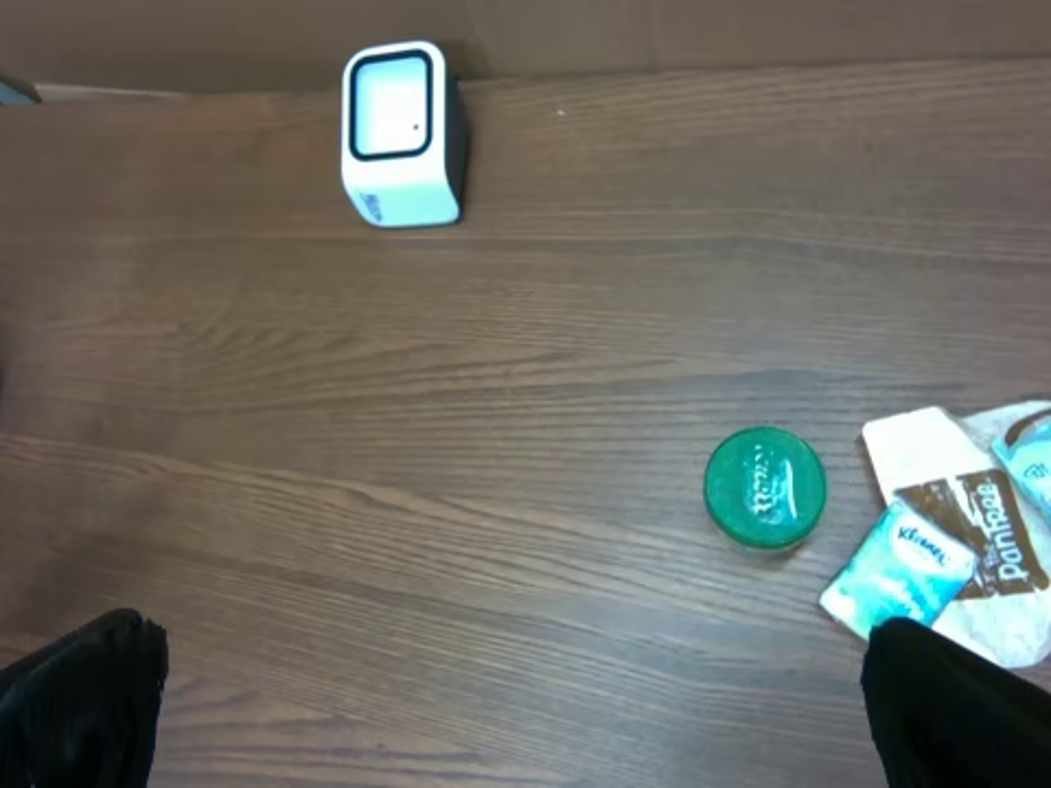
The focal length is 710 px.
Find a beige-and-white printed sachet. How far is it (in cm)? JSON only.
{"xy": [968, 522], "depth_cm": 40.2}
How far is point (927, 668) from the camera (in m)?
0.081
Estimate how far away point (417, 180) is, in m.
0.554
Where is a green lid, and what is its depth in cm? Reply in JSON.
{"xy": [765, 482], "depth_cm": 38.7}
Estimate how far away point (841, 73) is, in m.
0.546
